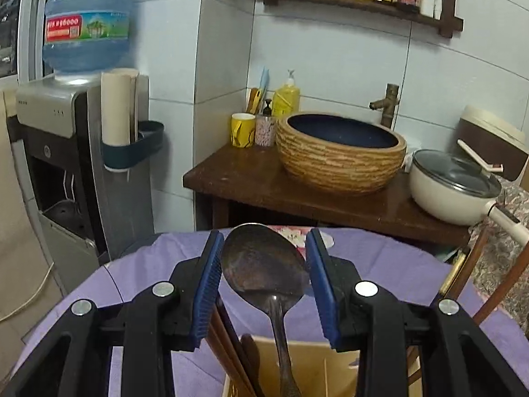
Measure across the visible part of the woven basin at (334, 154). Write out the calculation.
Real size ≈ 33.8 cm
Edge pixels: (276, 142), (400, 166)
Apparent size = √((400 - 276)² + (166 - 142)²) = 126 px
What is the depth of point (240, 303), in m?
0.37
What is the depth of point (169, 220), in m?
0.91
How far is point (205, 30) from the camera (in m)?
0.69
